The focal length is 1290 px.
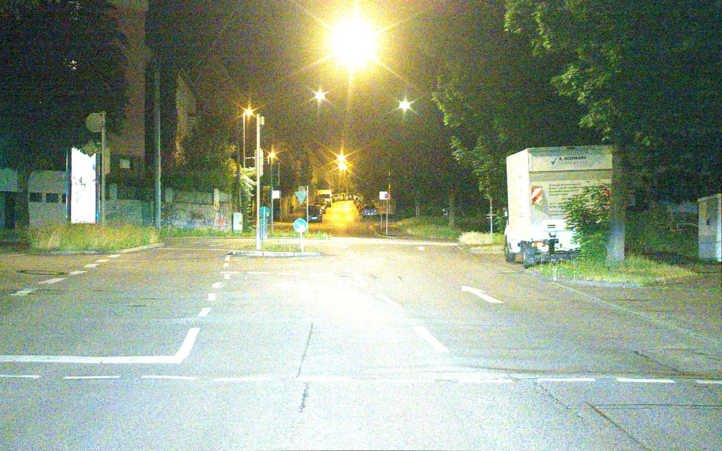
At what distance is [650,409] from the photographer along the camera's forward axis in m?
9.93

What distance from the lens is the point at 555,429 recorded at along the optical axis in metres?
9.16

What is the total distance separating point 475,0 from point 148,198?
3050cm

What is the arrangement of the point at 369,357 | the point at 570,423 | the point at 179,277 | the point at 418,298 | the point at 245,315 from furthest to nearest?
1. the point at 179,277
2. the point at 418,298
3. the point at 245,315
4. the point at 369,357
5. the point at 570,423

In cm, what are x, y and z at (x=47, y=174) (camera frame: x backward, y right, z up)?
(-6298, -1522, 227)

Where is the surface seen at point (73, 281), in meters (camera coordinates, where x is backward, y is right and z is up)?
(-24.80, -5.50, -1.16)

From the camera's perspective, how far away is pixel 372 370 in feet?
40.5

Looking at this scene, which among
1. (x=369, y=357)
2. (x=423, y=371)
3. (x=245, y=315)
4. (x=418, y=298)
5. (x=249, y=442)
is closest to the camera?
(x=249, y=442)

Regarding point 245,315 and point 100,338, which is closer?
point 100,338

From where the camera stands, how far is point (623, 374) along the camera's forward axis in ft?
39.6

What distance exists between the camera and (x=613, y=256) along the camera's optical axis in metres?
29.2

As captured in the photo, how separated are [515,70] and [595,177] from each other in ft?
36.7

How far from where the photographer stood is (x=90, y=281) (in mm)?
24897

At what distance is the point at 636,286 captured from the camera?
80.7ft

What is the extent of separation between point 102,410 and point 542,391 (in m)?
3.79

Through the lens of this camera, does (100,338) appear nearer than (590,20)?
Yes

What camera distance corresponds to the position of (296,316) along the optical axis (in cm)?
1805

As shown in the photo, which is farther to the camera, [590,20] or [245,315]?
[590,20]

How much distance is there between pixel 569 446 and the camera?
834 centimetres

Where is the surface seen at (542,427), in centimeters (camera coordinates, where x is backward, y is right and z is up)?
(-921, 132, -147)

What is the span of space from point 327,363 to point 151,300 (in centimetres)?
836

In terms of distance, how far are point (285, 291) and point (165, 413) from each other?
13.4 meters

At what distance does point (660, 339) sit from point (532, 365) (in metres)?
3.42
